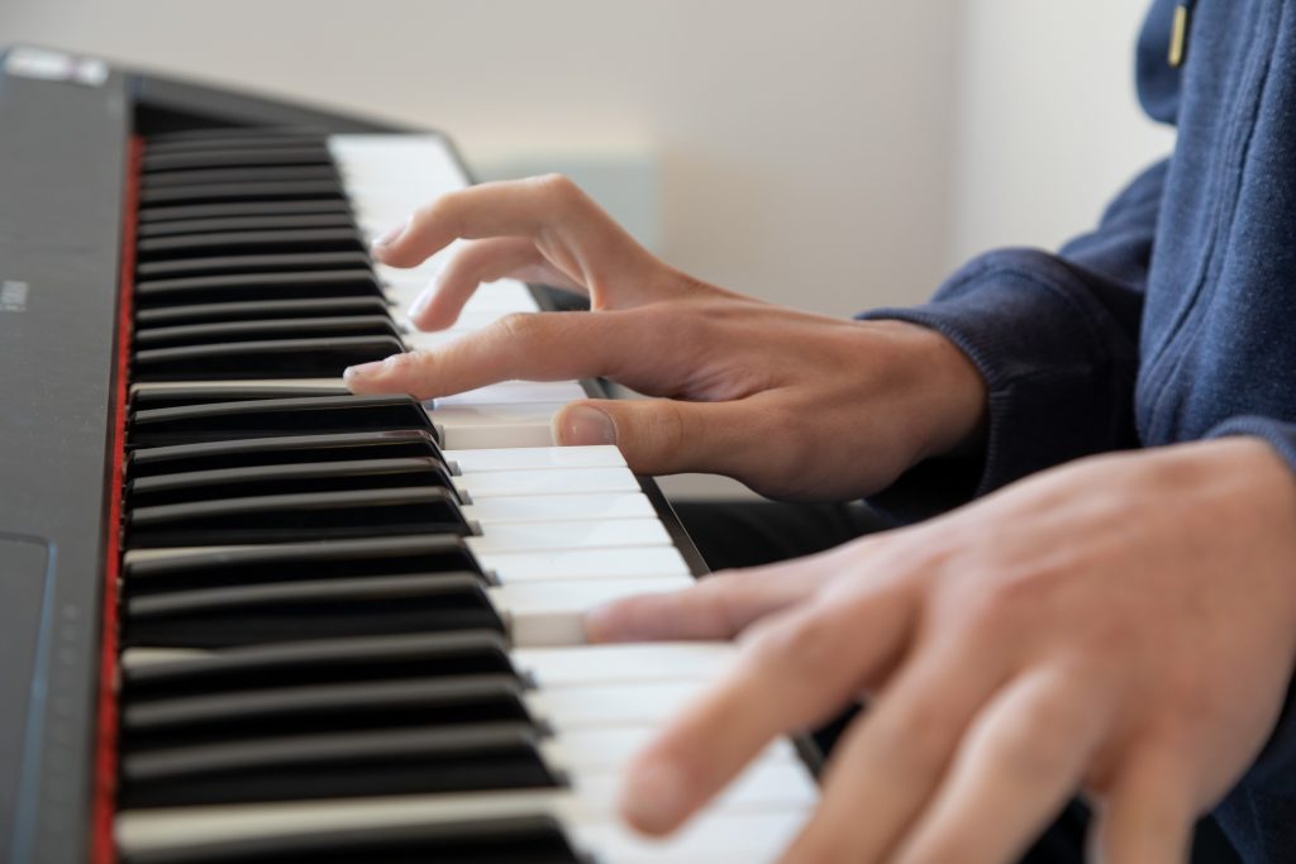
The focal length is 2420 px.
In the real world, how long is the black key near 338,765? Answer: around 8.8 cm
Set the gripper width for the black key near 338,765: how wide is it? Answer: around 1.3 cm
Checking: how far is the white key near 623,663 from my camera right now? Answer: around 55.6 cm
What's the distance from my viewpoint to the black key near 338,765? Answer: around 51.4 cm
